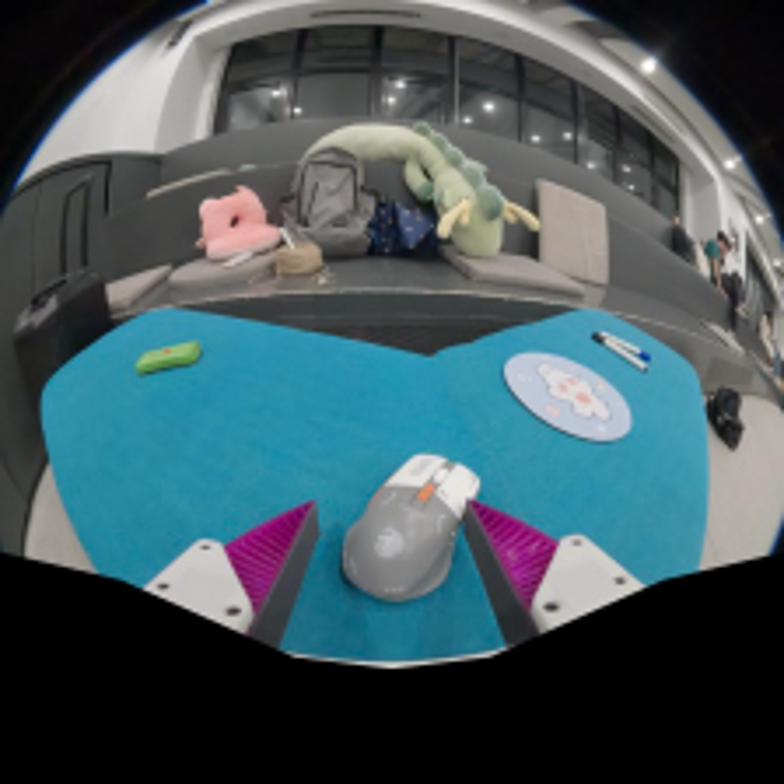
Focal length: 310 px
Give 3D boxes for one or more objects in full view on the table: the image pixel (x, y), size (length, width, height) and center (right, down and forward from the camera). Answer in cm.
- gray computer mouse: [400, 547]; [11.2, 6.5, 3.4]; [1.6, 8.9, 19.3] cm

